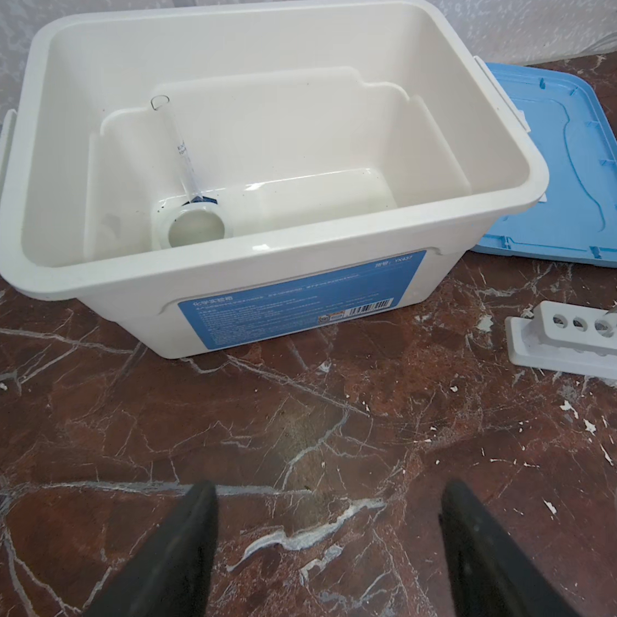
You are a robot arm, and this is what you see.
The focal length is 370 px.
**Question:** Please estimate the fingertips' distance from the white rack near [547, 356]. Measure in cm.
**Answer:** approximately 33.7 cm

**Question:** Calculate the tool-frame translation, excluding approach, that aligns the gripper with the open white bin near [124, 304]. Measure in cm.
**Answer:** left: 12.3 cm / down: 2.1 cm

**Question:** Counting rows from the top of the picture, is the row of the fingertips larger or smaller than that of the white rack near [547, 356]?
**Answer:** larger

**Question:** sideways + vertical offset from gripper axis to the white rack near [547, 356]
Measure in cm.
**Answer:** right: 21.3 cm / down: 12.6 cm

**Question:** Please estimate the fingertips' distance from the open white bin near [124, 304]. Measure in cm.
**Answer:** approximately 18.6 cm

